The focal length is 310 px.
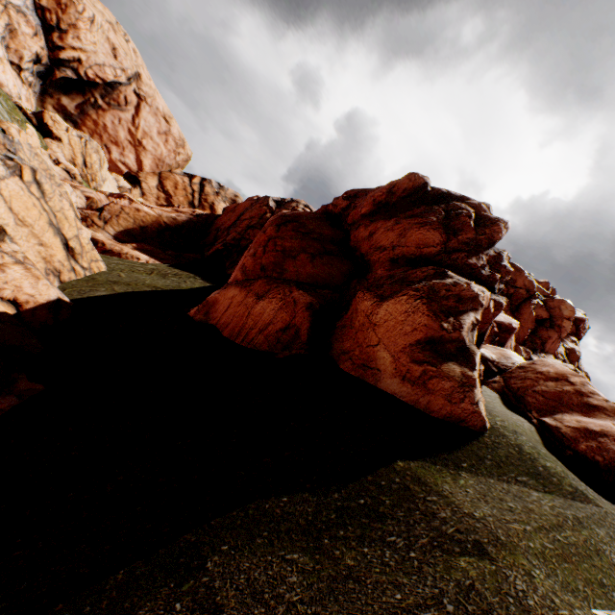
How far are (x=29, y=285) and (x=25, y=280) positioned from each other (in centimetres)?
32

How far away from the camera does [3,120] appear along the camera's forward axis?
27906 millimetres

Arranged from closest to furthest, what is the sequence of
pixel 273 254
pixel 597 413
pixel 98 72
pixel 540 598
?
pixel 540 598
pixel 597 413
pixel 273 254
pixel 98 72

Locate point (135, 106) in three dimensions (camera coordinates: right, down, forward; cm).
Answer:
(-2764, -3226, 4928)

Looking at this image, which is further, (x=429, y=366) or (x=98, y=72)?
(x=98, y=72)

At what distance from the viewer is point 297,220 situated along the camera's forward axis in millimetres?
12992

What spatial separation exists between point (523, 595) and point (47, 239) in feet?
70.2

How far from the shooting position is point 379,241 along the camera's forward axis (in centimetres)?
1062

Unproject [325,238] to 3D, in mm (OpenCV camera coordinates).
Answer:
(730, -2821, 12625)

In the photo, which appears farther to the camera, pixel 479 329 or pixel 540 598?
pixel 479 329

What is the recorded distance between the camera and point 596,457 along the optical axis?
198 inches

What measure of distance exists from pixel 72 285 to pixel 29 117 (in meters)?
31.7

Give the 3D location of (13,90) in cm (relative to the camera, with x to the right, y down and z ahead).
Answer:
(-3395, -2506, 3556)

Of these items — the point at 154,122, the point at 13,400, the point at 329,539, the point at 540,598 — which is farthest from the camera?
the point at 154,122

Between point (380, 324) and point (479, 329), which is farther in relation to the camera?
point (479, 329)

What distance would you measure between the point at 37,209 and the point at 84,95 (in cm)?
4306

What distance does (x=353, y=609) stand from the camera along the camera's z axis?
2766 millimetres

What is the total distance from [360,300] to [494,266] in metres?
4.79

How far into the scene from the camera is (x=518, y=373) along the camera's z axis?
8.66 m

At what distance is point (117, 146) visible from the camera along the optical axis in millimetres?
49656

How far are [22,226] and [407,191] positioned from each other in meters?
17.6

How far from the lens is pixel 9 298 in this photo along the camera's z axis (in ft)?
40.6

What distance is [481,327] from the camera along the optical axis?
9547 millimetres
